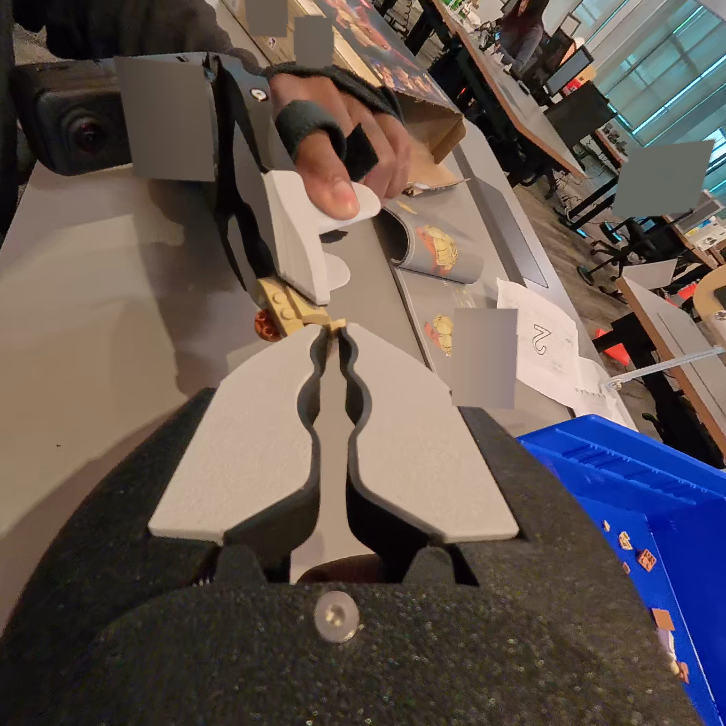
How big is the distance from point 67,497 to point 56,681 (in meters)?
0.163

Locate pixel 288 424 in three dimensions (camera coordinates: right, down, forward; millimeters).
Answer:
(-17, 14, 84)

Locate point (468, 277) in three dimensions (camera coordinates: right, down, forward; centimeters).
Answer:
(12.7, -10.5, 47.3)

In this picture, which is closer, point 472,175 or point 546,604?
point 546,604

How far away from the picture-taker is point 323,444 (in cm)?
26.3

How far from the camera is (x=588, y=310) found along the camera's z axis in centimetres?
356.8

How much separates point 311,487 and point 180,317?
0.211 m

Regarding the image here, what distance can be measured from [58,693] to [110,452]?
0.173 metres

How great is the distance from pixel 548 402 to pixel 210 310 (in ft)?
1.341

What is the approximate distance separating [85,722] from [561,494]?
0.252 ft

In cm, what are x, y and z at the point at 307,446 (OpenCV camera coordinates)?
(-1.2, 1.7, 7.9)

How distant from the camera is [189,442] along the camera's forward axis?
77mm

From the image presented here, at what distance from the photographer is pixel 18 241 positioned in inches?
7.97

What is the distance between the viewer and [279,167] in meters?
0.150

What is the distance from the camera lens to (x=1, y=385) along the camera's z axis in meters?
0.169

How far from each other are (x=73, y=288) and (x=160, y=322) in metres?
0.050

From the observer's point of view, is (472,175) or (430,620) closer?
(430,620)

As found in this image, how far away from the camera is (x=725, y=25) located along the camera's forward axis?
5.281 metres

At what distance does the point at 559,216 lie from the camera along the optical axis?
15.470ft

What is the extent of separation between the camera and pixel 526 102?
276.7 cm
